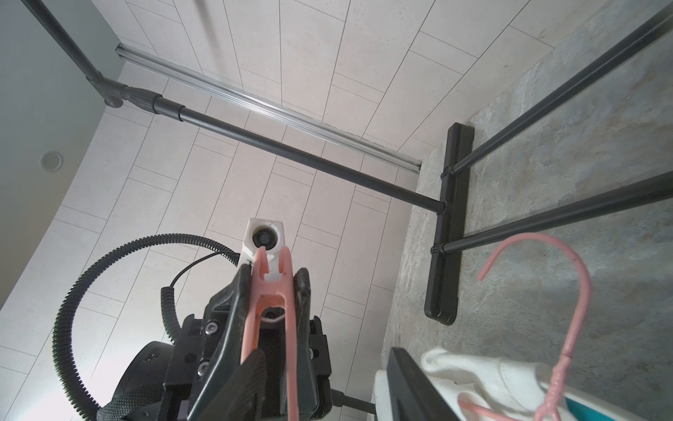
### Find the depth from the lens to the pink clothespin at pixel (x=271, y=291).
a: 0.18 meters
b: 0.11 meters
b

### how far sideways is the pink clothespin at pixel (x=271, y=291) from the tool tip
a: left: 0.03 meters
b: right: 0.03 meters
a

